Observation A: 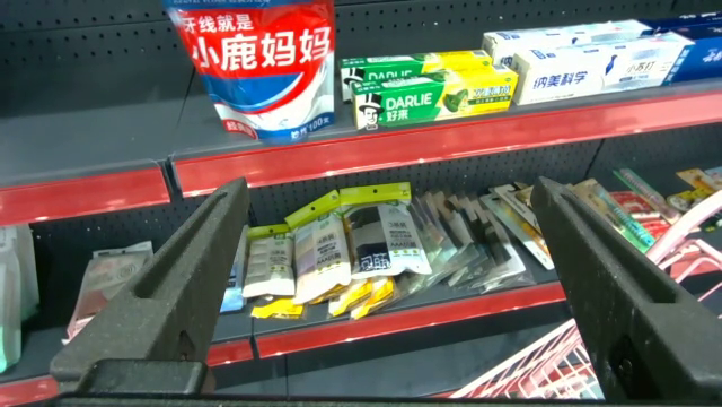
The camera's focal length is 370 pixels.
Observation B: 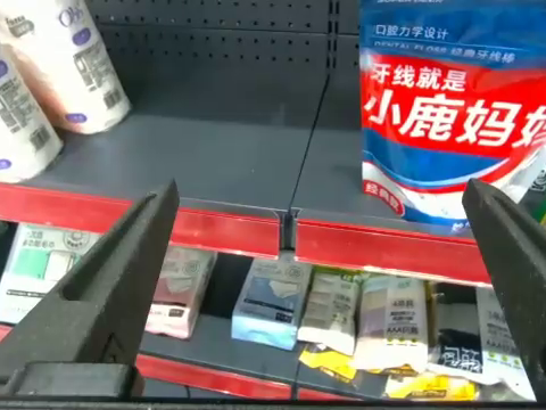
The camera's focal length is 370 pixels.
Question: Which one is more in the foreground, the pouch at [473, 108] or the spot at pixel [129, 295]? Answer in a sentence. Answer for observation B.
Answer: The nearer one is the spot at pixel [129, 295].

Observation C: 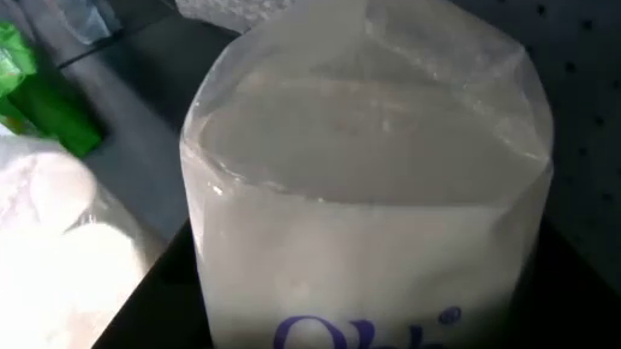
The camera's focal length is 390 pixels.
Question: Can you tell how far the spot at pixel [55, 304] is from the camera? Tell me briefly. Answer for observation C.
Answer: Roughly 177 millimeters from the viewpoint.

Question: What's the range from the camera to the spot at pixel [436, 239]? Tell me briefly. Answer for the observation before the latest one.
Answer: Roughly 295 millimeters from the viewpoint.

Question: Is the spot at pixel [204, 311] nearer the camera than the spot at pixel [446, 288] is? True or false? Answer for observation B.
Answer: False.

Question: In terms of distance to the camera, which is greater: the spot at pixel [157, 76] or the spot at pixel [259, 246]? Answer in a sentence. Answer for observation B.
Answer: The spot at pixel [157, 76] is further away.

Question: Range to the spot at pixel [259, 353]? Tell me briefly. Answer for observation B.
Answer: About 657 millimeters.

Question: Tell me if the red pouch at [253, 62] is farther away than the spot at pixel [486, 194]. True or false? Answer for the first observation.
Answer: False.

